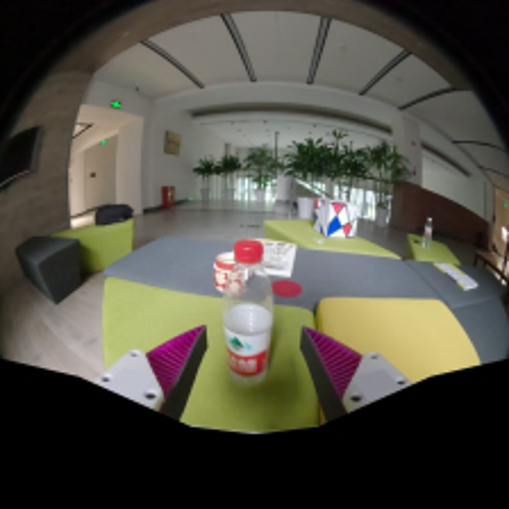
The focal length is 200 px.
Prompt: What depth does the camera see the small bottle near column 248, row 298 at? No need to be exact.
Response: 22 cm

Prompt: How wide does the small bottle near column 248, row 298 measure? No need to be exact.
Response: 6 cm

